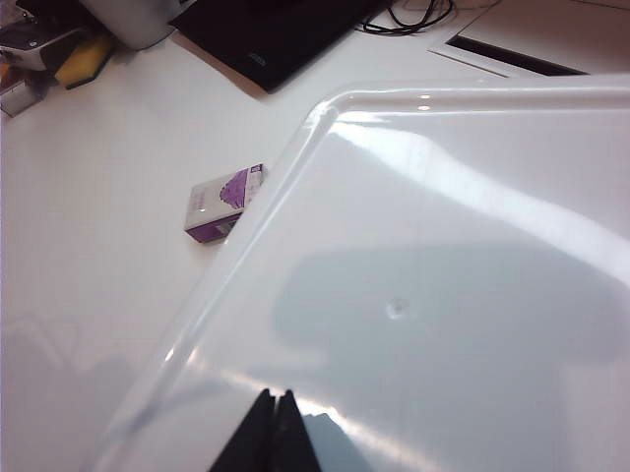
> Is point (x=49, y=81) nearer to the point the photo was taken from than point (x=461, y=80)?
No.
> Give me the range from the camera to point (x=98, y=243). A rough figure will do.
47 centimetres.
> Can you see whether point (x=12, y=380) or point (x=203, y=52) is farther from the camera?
Point (x=203, y=52).
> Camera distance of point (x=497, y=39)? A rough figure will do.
42 centimetres.
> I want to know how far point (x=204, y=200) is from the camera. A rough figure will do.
40 centimetres.
